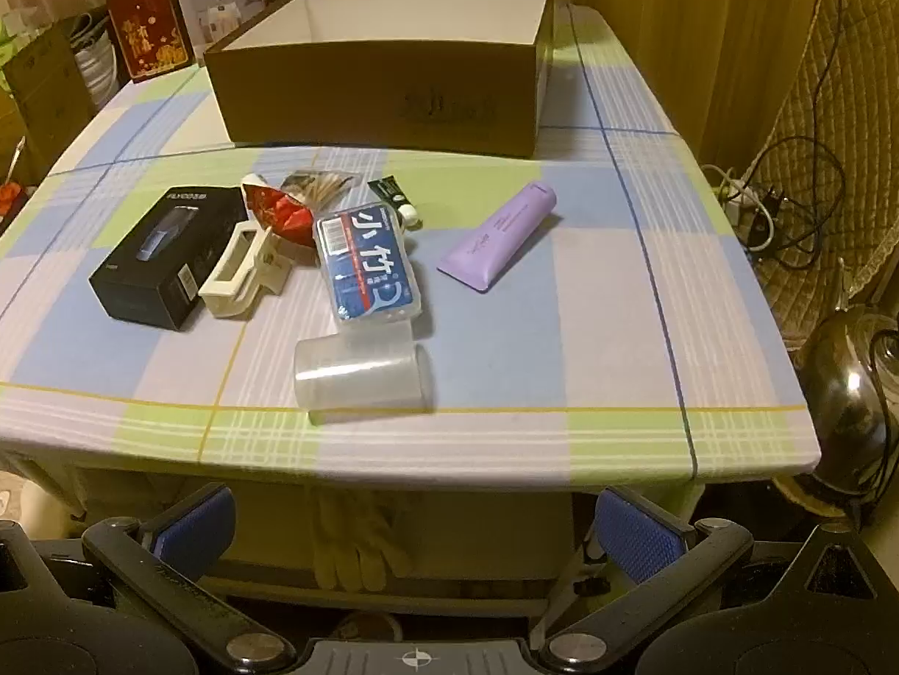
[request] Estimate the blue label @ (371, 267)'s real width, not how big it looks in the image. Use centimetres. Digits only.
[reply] 4.9
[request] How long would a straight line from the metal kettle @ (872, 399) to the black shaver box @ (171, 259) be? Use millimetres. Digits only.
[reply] 722
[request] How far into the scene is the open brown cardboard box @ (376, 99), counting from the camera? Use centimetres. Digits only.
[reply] 47.9
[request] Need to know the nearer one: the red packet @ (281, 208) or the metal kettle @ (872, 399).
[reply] red packet
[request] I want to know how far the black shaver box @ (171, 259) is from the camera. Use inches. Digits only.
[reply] 14.7
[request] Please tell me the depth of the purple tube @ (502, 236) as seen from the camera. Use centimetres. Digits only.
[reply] 39.1
